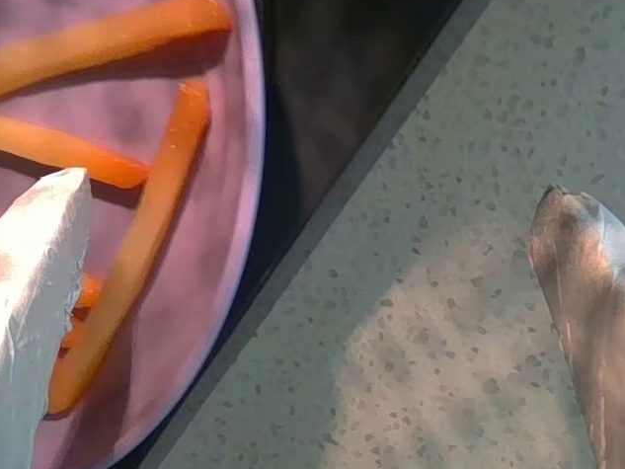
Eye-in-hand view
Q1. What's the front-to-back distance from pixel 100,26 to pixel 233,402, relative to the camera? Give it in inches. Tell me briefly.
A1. Looks like 3.2 in.

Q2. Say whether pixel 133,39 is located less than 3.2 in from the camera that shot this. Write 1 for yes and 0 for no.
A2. 0

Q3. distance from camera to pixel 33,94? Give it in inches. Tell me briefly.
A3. It's roughly 6.4 in from the lens.

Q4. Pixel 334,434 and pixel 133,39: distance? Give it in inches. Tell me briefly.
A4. I'd say 5.8 in.

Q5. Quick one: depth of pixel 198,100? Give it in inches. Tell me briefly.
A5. Depth: 5.9 in.

